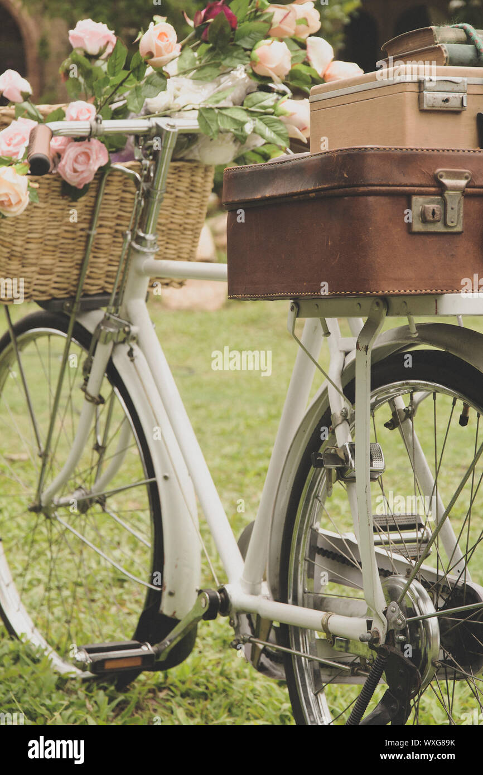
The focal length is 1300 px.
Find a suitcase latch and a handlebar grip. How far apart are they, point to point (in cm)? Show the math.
Suitcase latch: at (442, 206), depth ≈ 132.0 cm
Handlebar grip: at (39, 149), depth ≈ 154.7 cm
Gap across the image ≈ 45.3 cm
Depth gap = 154.7 - 132.0 = 22.7 cm
Distance = √(gap across the image² + depth gap²) = √(45.3² + 22.7²) = 50.7 cm
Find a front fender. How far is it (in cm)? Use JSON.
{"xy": [167, 480], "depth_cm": 182.6}
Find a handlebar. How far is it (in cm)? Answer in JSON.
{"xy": [95, 129], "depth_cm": 167.5}
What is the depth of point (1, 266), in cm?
178.4
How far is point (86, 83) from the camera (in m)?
1.75
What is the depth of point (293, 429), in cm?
167.7
